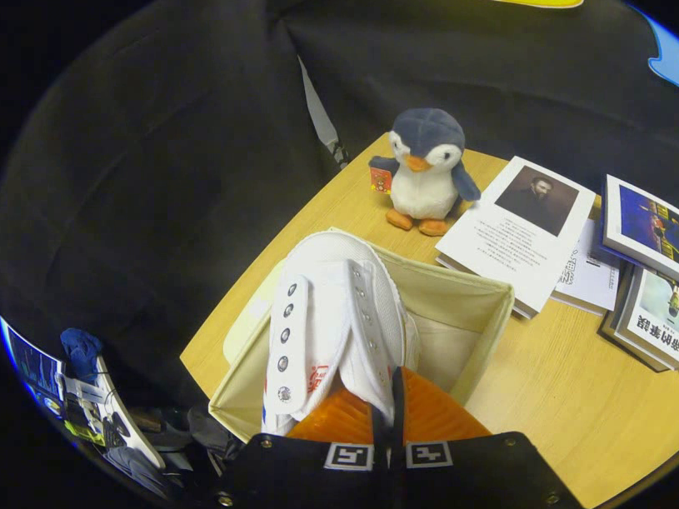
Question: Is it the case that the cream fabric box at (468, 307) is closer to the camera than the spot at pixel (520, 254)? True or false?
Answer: true

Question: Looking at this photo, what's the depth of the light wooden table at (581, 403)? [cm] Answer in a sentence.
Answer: Seen from the camera, the light wooden table at (581, 403) lies at a depth of 20.2 cm.

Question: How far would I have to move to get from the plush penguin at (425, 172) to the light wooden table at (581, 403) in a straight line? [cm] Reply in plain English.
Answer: Straight-line distance, the plush penguin at (425, 172) to the light wooden table at (581, 403): 44.1 cm.

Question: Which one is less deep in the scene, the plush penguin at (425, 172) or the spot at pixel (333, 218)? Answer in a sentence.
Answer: In this photo, of the plush penguin at (425, 172) and the spot at pixel (333, 218), the one closer to the camera is the plush penguin at (425, 172).

